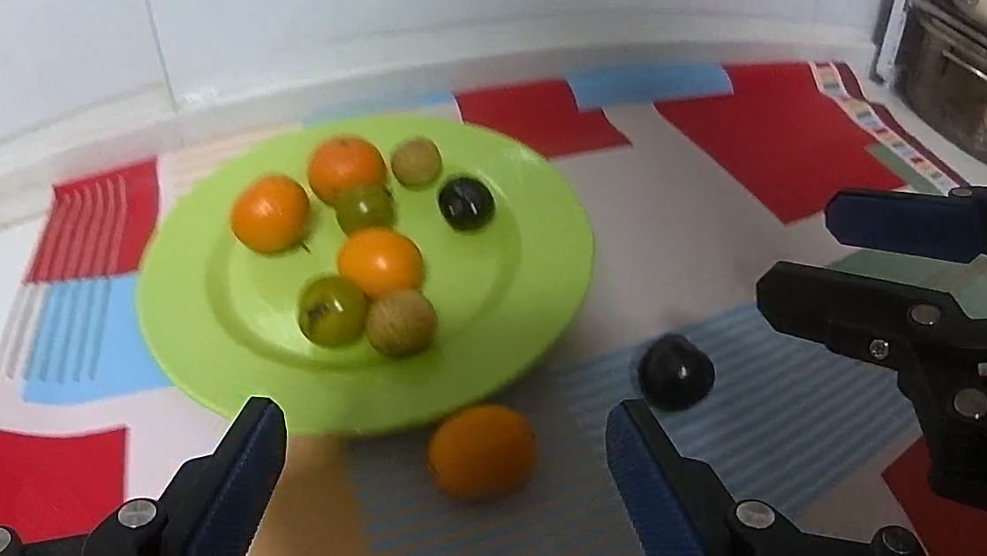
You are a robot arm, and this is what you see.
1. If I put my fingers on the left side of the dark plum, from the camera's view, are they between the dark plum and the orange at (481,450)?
Yes.
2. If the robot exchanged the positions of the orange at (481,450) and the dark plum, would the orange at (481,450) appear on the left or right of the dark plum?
Right.
